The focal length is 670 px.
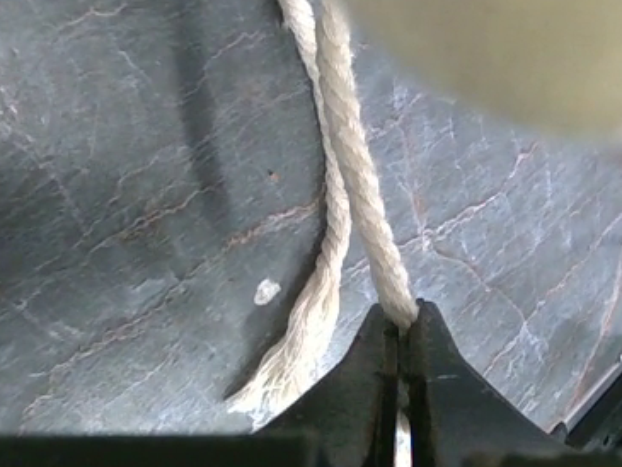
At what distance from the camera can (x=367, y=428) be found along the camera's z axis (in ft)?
0.268

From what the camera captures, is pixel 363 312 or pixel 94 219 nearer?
pixel 94 219

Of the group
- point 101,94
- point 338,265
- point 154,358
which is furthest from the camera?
point 338,265

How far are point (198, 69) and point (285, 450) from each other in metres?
0.112

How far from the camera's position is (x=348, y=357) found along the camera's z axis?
113 mm

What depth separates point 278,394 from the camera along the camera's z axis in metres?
0.174

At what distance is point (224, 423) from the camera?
16.5 centimetres

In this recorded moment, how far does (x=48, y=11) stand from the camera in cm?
11.7

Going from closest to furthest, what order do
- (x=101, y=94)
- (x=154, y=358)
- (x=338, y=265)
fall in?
(x=101, y=94)
(x=154, y=358)
(x=338, y=265)

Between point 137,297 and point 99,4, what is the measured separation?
2.21 inches

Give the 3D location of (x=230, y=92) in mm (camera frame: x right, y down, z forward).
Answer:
(-16, -29, 142)

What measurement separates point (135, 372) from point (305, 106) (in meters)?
0.069

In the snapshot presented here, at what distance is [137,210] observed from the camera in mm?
136

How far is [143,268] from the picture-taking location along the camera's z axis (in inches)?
5.54

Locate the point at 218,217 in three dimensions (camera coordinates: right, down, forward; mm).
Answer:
(-19, -3, 149)

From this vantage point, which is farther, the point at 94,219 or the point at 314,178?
the point at 314,178

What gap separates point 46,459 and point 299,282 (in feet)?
0.438

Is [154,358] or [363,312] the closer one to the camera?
[154,358]

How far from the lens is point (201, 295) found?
0.496 feet

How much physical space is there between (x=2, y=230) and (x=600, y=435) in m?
0.292

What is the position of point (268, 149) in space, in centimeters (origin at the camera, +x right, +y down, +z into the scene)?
(-0.9, -1.9, 15.2)

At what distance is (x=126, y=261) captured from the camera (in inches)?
5.43

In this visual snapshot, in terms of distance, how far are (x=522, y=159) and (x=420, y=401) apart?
147 millimetres
